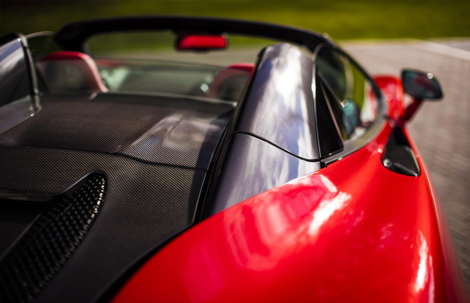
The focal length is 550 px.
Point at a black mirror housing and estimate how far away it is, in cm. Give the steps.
Location: (421, 84)
Edge pixels: (401, 76), (442, 94)
Span in pixels = √((442 - 401)² + (94 - 76)²) = 45 px
True span ≈ 20.3 cm
Distance from the camera = focal length · true span / span in pixels = 550 · 20.3 / 45 = 248.1 cm
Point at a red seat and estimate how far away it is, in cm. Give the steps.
Location: (70, 72)
Edge pixels: (36, 65), (102, 80)
Span in pixels = √((102 - 36)² + (80 - 65)²) = 68 px
True span ≈ 28.1 cm
Distance from the camera = focal length · true span / span in pixels = 550 · 28.1 / 68 = 227.3 cm
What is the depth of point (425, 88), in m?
2.51
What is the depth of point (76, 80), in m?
2.26
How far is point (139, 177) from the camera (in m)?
1.47
